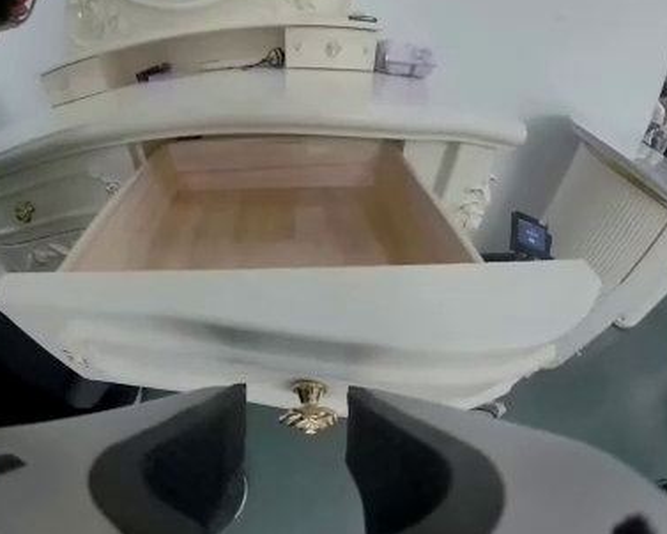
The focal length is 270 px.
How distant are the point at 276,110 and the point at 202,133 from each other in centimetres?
8.5

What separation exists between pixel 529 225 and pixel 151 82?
3.018 ft

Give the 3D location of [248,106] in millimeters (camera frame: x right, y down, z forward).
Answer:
(-82, -162, 235)

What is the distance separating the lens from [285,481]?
57.7 cm

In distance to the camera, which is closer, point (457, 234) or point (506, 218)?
point (457, 234)

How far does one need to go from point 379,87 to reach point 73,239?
53.8 centimetres

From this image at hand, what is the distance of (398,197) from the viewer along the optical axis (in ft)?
1.007

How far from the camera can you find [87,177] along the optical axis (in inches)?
9.97

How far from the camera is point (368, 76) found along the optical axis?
422mm

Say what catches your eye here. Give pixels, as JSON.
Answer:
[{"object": "brass knob", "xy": [306, 412]}]

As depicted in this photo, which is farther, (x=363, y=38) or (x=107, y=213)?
(x=363, y=38)

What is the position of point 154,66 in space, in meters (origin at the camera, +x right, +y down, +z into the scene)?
(-0.364, -0.429, 0.403)

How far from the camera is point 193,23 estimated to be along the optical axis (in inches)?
15.71

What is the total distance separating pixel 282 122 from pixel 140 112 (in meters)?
0.165

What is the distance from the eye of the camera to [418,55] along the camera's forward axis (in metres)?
0.430

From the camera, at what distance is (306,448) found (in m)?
0.645

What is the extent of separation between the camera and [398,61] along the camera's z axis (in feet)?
1.414

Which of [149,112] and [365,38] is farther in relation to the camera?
[365,38]
